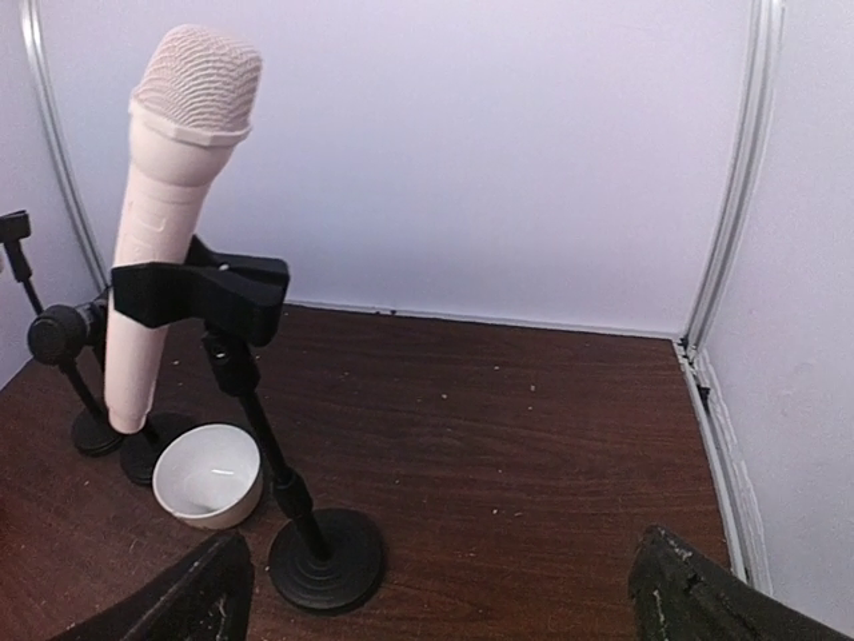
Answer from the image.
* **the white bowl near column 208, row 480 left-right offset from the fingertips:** 243 mm left.
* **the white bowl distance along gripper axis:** 255 mm.
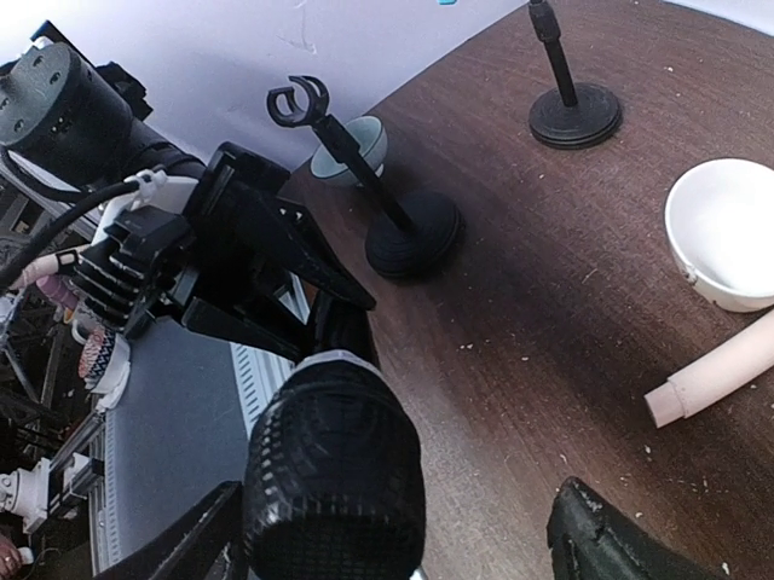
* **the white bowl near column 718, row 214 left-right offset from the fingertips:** 249 mm right.
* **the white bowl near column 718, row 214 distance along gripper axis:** 184 mm.
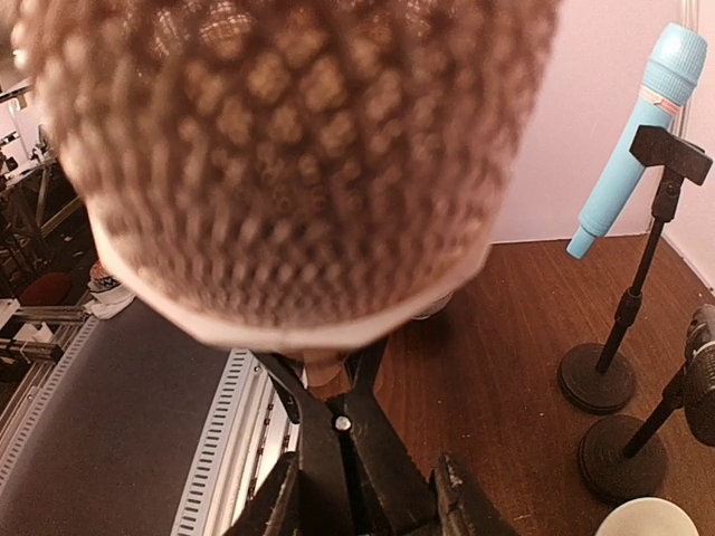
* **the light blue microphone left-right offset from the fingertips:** 221 mm right.
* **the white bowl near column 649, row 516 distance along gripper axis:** 51 mm.
